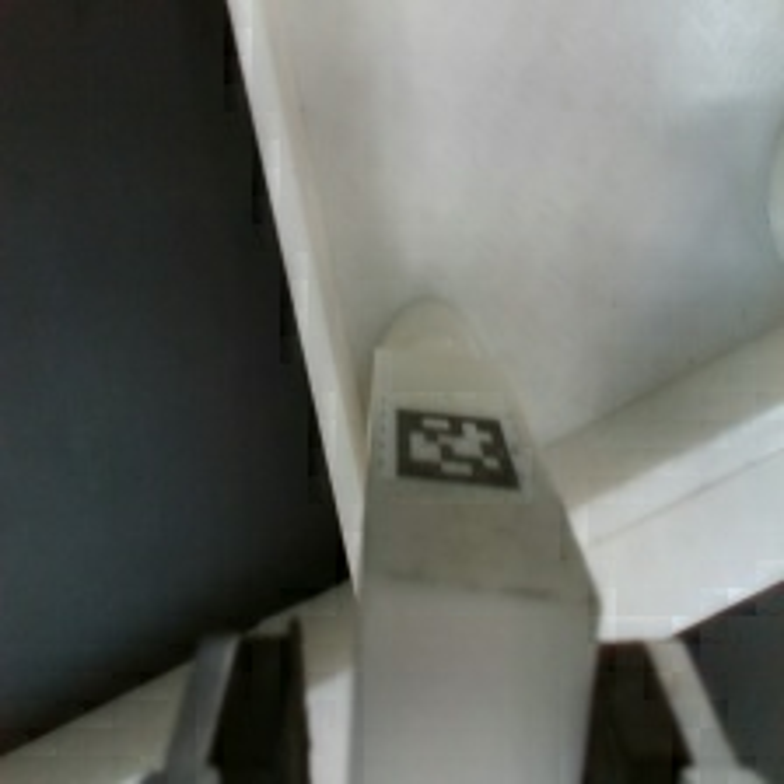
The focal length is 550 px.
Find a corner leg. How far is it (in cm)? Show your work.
Position in the image: (456, 526)
Opposite edges: (366, 545), (580, 550)
Span in the image = sqrt((580 - 366)^2 + (550 - 545)^2) = 214 px
Physical span: about 3.0 cm
Distance from the camera = focal length * physical span / span in the image = 550 * 3.0 / 214 = 7.7 cm
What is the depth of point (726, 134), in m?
0.150
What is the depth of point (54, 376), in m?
0.160
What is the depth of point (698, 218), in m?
0.153
